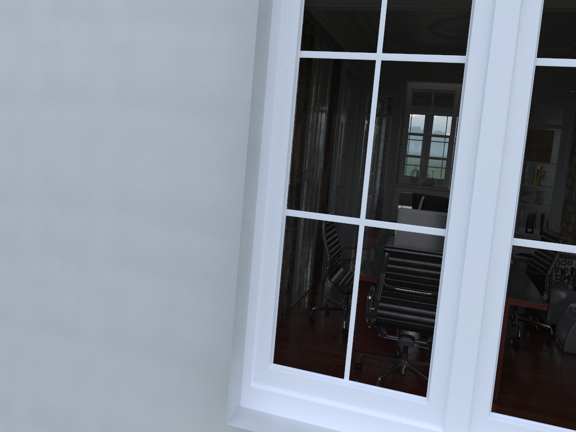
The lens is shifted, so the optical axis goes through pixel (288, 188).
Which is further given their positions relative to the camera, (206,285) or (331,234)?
(331,234)

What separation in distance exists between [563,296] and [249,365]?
167 inches

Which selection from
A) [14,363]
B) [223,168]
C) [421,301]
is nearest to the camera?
[223,168]

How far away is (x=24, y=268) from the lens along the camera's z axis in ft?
7.33

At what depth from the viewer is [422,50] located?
6.54 meters

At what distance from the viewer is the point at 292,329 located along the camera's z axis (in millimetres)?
4449

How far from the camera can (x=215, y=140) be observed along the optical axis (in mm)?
1921

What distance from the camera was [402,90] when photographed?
276 inches

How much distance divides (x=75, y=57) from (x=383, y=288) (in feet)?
7.80

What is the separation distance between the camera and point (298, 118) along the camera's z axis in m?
4.51

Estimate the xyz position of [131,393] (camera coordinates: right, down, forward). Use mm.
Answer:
(-660, 868, 2105)

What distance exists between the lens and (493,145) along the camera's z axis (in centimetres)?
150

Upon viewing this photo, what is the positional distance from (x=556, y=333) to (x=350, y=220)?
4099 millimetres

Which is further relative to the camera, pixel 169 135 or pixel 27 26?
pixel 27 26

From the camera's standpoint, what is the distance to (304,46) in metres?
4.45

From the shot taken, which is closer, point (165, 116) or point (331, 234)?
point (165, 116)

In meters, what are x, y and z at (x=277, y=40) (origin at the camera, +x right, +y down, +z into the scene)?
(-0.04, -0.50, 1.68)

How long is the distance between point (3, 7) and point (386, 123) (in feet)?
30.5

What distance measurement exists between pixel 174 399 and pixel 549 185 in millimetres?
7107

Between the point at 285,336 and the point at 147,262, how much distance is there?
2494 millimetres

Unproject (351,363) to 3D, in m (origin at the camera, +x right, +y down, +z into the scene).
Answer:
(0.49, 1.35, 3.85)

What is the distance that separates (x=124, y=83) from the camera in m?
2.02

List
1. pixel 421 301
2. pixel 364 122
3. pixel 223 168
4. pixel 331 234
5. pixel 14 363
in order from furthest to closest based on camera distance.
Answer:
pixel 364 122, pixel 331 234, pixel 421 301, pixel 14 363, pixel 223 168
